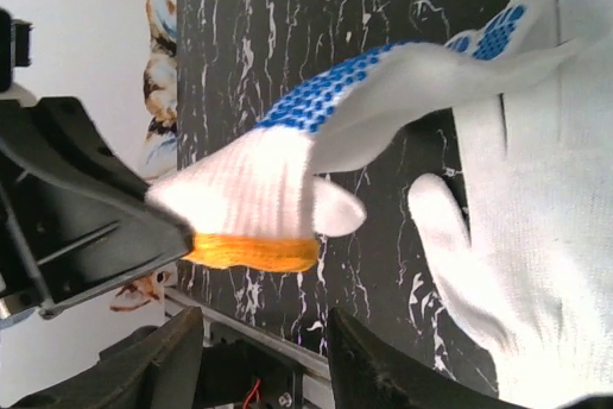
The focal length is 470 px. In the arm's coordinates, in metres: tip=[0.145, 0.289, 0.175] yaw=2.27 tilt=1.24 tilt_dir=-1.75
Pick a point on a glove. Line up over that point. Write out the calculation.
Glove: at (545, 282)
Spot straight below the gripper: (557, 290)
Offset right in the picture ~ -0.005 m
Offset up in the picture ~ 0.003 m
Picture right, in the arm's axes = (cos(yaw), sin(yaw)) = (cos(2.27), sin(2.27)) = (-0.644, 0.765)
Picture up, in the arm's axes = (-sin(yaw), cos(yaw)) = (-0.765, -0.644)
Move = offset right * picture right + offset up * picture up = -0.005 * (-0.644, 0.765) + 0.003 * (-0.765, -0.644) = (0.001, -0.006) m
Target = tip + move = (0.145, 0.289) + (0.001, -0.006) = (0.146, 0.283) m
Distance to move = sqrt(0.001**2 + (-0.006)**2) = 0.006 m
Lined up already (within 0.02 m)? 0.006 < 0.02, so yes
